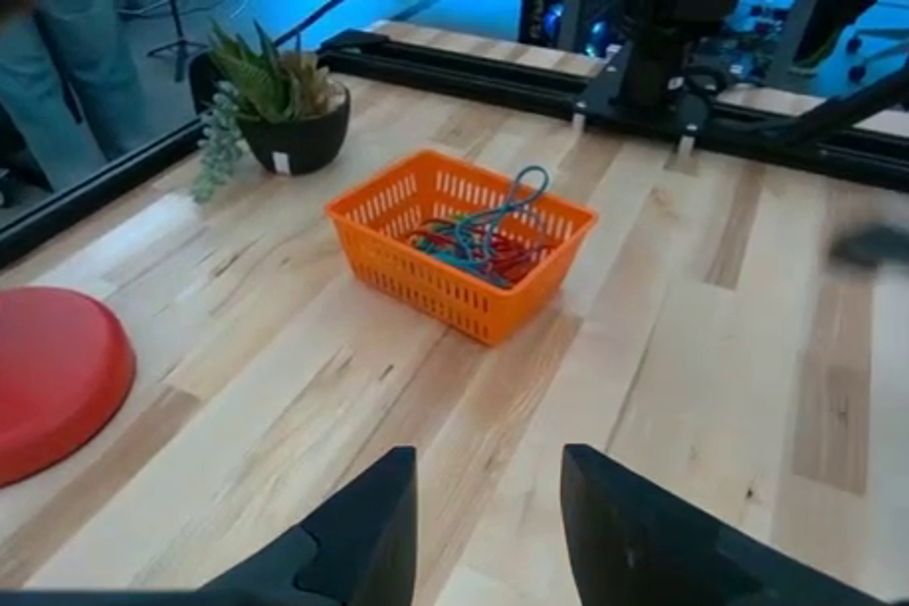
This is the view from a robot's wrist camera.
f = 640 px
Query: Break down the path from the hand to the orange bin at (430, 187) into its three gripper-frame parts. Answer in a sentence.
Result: Seen from the gripper's frame, the fingertips reach the orange bin at (430, 187) by moving 0.7 inches to the left, 0.5 inches up and 16.4 inches forward.
